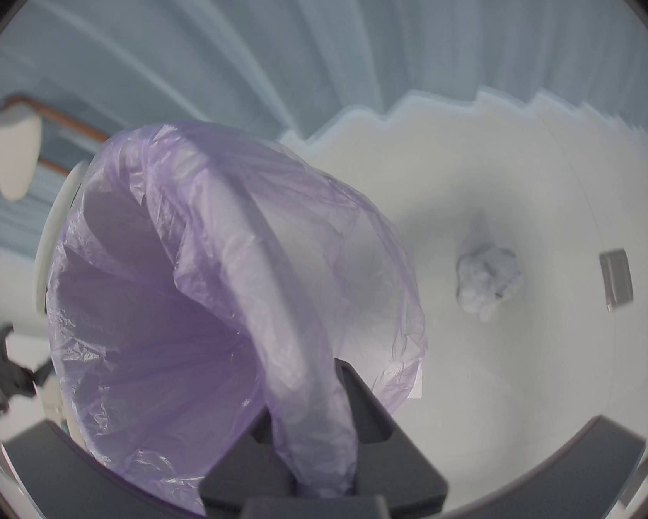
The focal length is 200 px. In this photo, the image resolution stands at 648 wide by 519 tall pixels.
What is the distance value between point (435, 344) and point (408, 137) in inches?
17.50

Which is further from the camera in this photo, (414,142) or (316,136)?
(316,136)

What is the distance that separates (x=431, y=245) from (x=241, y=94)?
57.5 centimetres

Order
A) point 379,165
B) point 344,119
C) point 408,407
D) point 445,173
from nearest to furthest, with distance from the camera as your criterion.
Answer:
1. point 408,407
2. point 445,173
3. point 379,165
4. point 344,119

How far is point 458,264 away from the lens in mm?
314

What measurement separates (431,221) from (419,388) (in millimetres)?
305

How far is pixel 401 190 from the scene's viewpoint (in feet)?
1.268

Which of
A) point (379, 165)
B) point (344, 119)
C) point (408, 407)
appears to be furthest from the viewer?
point (344, 119)

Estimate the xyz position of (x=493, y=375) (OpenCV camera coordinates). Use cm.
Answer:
(28.7, 19.4, 24.0)

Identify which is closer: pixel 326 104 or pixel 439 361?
pixel 439 361

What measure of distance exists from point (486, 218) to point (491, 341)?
0.222 m

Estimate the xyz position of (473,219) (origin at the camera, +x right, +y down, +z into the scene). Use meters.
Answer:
(0.281, -0.076, 0.318)

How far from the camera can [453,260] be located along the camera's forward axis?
0.319m

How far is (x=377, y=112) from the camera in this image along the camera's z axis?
0.435 metres

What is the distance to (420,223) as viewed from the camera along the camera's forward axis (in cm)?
35.8

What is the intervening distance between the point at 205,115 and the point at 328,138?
1.070 feet

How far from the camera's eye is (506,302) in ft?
0.865

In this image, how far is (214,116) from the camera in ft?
1.309

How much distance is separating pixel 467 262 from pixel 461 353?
154 mm

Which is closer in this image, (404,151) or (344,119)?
(404,151)

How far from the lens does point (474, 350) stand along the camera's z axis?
0.267 meters

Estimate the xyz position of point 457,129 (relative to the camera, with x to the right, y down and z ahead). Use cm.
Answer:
(30.9, -30.4, 36.4)

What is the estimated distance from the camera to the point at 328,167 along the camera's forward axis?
47.5 cm
